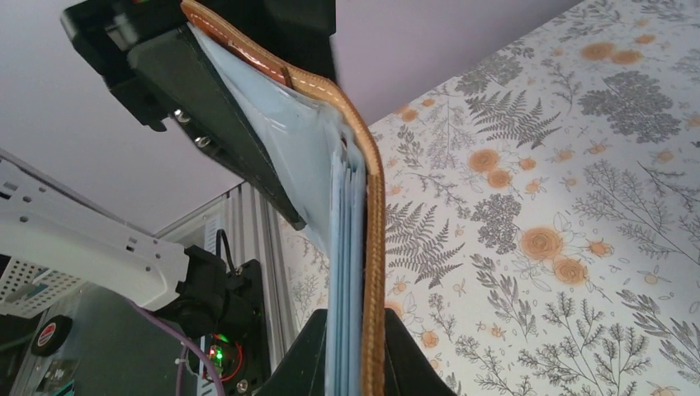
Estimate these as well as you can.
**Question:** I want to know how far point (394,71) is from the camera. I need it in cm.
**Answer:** roughly 63.6cm

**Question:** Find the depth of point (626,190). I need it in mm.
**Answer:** roughly 383mm

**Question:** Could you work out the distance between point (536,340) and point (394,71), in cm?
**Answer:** roughly 48.3cm

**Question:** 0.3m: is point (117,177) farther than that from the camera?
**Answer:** yes

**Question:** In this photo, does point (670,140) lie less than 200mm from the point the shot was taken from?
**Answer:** no

